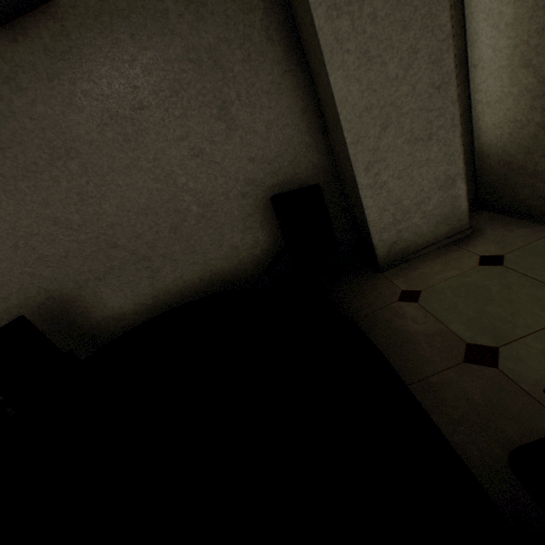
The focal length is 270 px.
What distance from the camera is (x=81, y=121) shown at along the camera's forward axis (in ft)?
7.44

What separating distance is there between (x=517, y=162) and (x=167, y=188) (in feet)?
10.5

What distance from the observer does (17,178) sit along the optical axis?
2369 mm

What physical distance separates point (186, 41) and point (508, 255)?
316cm

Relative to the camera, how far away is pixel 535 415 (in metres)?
1.33

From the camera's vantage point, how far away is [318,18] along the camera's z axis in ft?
6.22

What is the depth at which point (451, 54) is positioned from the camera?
2098 millimetres

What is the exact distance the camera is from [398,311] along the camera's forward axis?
2262mm

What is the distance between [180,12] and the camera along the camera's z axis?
2.08m

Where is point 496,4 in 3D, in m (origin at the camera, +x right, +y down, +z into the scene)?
(1.70, -2.03, 2.07)

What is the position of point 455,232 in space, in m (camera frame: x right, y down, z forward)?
(1.84, -0.41, 2.74)

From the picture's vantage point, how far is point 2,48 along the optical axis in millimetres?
2023

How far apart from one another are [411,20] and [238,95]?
1394 millimetres

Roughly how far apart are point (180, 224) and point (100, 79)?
1.28 metres

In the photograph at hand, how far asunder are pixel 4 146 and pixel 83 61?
97 cm

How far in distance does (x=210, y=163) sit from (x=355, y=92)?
1347 millimetres

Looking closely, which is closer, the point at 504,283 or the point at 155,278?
the point at 504,283

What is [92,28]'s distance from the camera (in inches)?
80.6

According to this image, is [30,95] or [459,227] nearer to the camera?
[30,95]

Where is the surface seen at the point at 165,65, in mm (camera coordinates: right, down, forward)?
(-862, -1672, 2197)

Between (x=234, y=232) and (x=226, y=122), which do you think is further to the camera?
(x=234, y=232)
